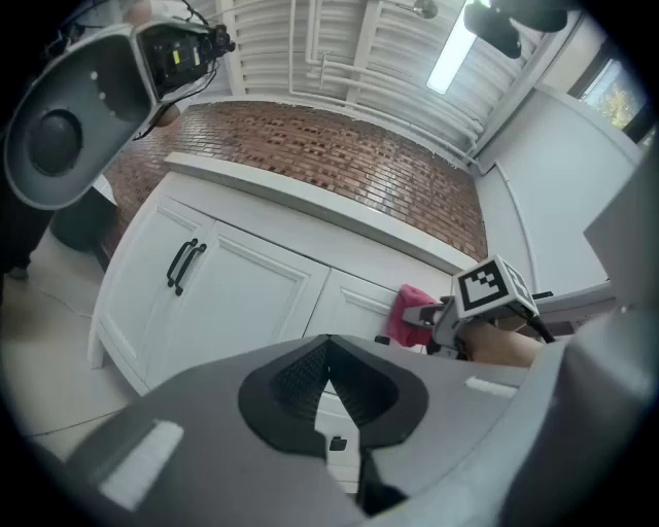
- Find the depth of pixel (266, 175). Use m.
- 0.312m
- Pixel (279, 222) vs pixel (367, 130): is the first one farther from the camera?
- Nope
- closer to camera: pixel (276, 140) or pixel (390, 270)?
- Pixel (390, 270)
